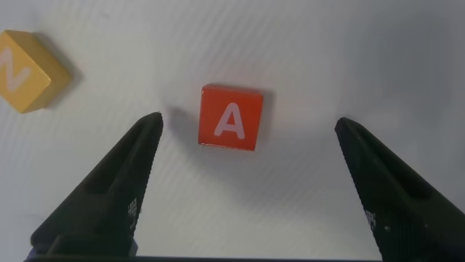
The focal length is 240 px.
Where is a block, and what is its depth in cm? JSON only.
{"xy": [231, 105], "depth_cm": 11.3}
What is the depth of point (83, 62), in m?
0.127
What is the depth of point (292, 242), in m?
0.157
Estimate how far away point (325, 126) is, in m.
0.131
